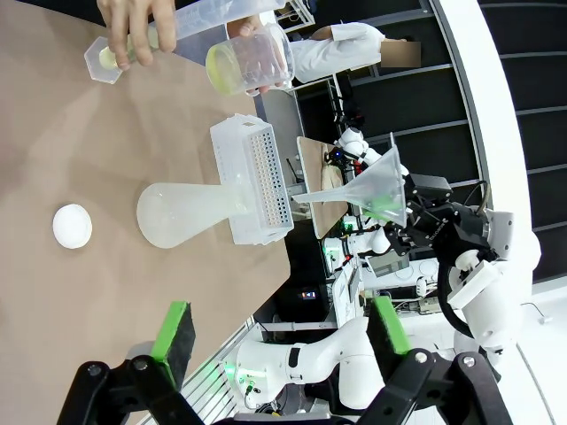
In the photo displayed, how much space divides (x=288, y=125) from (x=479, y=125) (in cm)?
272.6

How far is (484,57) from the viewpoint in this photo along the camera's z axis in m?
3.530

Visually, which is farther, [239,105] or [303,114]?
[303,114]

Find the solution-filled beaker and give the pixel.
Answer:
[252,60]

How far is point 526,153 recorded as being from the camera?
356.7 cm

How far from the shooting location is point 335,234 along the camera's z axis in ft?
7.496

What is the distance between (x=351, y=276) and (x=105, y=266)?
2039mm

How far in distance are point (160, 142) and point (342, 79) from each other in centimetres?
437.5

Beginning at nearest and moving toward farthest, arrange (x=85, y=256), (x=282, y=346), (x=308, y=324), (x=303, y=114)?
(x=85, y=256)
(x=282, y=346)
(x=308, y=324)
(x=303, y=114)

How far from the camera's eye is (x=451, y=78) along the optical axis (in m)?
3.971

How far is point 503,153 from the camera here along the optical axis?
3.694m

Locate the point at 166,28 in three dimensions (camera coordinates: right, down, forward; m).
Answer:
(-0.122, -0.200, 0.282)

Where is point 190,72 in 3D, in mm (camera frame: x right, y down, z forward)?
(-201, -321, 635)

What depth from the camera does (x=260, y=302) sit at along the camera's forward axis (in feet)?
2.495

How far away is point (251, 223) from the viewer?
669 mm

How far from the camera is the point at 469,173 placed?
411.8 centimetres

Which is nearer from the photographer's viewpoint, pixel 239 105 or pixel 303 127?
pixel 239 105

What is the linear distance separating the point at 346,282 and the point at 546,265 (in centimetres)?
392.6
